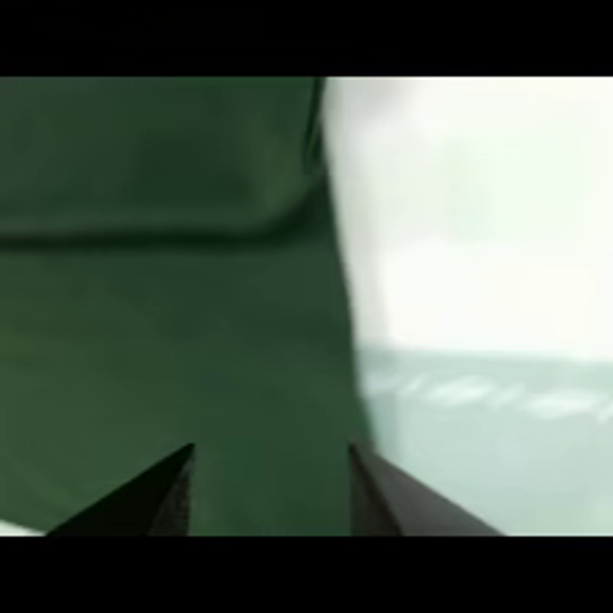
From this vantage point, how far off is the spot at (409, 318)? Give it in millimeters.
248
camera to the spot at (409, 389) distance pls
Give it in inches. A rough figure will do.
10
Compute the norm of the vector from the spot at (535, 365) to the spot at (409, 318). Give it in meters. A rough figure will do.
0.05
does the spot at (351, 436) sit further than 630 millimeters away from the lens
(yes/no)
no
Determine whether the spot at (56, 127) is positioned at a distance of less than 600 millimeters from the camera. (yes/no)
yes
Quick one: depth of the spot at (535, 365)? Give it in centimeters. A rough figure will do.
23
